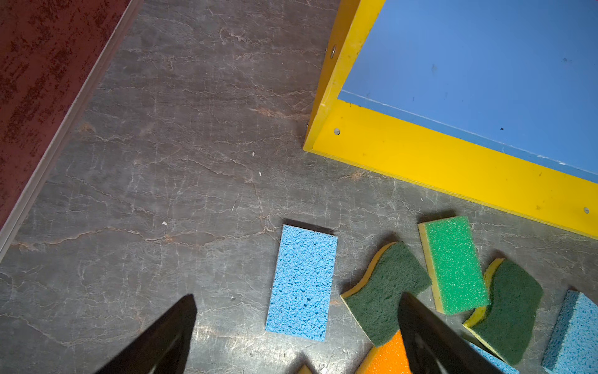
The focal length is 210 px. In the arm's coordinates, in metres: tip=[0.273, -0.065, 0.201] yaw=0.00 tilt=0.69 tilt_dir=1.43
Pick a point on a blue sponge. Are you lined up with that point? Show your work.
Blue sponge: at (300, 300)
Spot straight below the gripper: (278, 260)
Error right in the image: about 0.028 m
Error up in the image: about -0.045 m
Image right, in the arm's axes = (cos(yaw), sin(yaw)) = (cos(0.00), sin(0.00)) = (1.000, 0.000)
Image up, in the arm's axes = (-sin(yaw), cos(yaw)) = (0.000, 1.000)
Move = error right * image right + error up * image up = 0.028 * (1.000, 0.000) + (-0.045) * (0.000, 1.000) = (0.028, -0.045) m
Goal = tip + move = (0.273, -0.065) + (0.028, -0.045) = (0.301, -0.110) m
Length of the move = sqrt(0.028^2 + (-0.045)^2) = 0.053 m
Lined up (within 0.02 m)? 0.053 >= 0.02, so no
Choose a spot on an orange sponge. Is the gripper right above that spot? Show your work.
Orange sponge: at (385, 360)
Spot straight below the gripper: (278, 260)
Error right in the image: about 0.131 m
Error up in the image: about -0.111 m
Image right, in the arm's axes = (cos(yaw), sin(yaw)) = (cos(0.00), sin(0.00)) = (1.000, 0.000)
Image up, in the arm's axes = (-sin(yaw), cos(yaw)) = (0.000, 1.000)
Move = error right * image right + error up * image up = 0.131 * (1.000, 0.000) + (-0.111) * (0.000, 1.000) = (0.131, -0.111) m
Goal = tip + move = (0.273, -0.065) + (0.131, -0.111) = (0.404, -0.176) m
Length of the move = sqrt(0.131^2 + (-0.111)^2) = 0.172 m
Lined up (within 0.02 m)? 0.172 >= 0.02, so no
